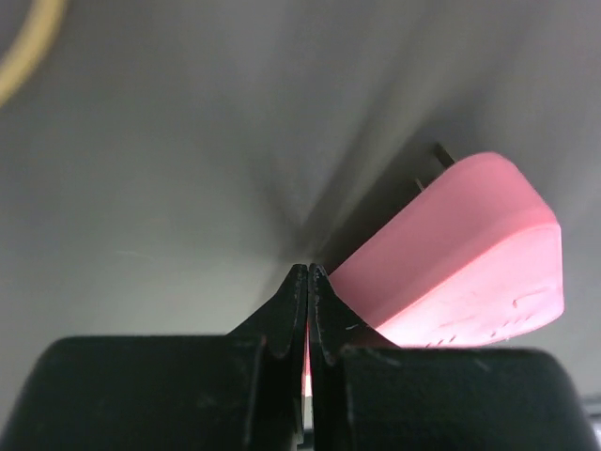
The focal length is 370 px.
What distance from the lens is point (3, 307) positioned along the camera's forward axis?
13.1 cm

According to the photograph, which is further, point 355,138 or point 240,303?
point 240,303

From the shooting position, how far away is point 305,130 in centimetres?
11.9

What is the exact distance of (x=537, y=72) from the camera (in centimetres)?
12.9

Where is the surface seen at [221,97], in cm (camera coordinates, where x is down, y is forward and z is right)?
(-3.7, 10.5, -2.4)

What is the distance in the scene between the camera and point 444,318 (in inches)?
5.12

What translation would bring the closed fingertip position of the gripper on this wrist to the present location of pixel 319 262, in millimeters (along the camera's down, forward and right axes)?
(-3, 12, 5)

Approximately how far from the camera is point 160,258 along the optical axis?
136 mm

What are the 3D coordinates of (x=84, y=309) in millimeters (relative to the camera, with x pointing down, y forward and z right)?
(33, 142, -87)

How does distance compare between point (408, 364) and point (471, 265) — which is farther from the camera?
point (471, 265)

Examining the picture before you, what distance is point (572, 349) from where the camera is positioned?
330 mm

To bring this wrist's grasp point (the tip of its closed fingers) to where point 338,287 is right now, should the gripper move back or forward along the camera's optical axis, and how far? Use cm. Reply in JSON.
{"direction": "back", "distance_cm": 1.8}

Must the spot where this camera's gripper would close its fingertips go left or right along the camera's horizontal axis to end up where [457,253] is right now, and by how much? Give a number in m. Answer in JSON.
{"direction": "right", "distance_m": 0.043}

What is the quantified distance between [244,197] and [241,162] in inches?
0.57

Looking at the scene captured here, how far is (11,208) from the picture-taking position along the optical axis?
0.109 m

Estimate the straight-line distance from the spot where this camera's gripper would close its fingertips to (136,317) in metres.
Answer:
0.074

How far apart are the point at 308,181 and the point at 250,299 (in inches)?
2.53

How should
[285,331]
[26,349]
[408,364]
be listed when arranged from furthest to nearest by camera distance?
[26,349] > [285,331] > [408,364]

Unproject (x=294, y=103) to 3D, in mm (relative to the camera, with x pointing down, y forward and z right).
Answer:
(-37, 112, -3)

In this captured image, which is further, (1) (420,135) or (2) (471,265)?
(1) (420,135)

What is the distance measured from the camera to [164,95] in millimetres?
100

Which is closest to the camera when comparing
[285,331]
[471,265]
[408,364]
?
[408,364]

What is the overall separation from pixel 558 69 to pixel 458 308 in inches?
3.65

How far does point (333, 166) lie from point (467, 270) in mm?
56

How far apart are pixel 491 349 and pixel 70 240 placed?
129 millimetres

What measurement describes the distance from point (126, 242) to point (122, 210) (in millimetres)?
14

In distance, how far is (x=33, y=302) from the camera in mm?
133
